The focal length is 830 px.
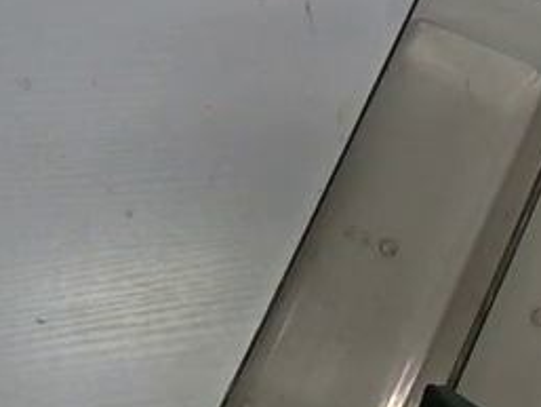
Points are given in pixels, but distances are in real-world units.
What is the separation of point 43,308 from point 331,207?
0.468ft

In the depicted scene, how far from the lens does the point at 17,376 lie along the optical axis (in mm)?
368

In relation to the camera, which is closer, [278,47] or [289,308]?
[289,308]

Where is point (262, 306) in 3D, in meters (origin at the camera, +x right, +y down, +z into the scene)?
(-0.004, 0.048, 0.381)

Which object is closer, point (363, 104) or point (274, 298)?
point (274, 298)

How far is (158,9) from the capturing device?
0.410 meters

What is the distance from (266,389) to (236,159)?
0.357ft

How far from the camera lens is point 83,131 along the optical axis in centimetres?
39.5

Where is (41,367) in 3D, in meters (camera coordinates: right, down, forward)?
(-0.106, 0.075, 0.370)

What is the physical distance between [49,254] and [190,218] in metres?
0.068

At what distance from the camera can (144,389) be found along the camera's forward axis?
37.0 cm

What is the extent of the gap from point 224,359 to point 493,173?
154mm

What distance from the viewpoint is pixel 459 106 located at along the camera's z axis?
1.332 ft

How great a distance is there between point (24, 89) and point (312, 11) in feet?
0.473

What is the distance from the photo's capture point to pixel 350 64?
409mm

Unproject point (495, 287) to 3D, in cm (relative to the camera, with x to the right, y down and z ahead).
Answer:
(9.7, 3.7, 35.7)

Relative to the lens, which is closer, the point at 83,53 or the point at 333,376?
the point at 333,376

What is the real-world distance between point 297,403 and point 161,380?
6.4cm

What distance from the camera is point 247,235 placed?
388mm

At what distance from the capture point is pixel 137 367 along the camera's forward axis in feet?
1.221

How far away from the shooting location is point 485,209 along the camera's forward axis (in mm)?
396
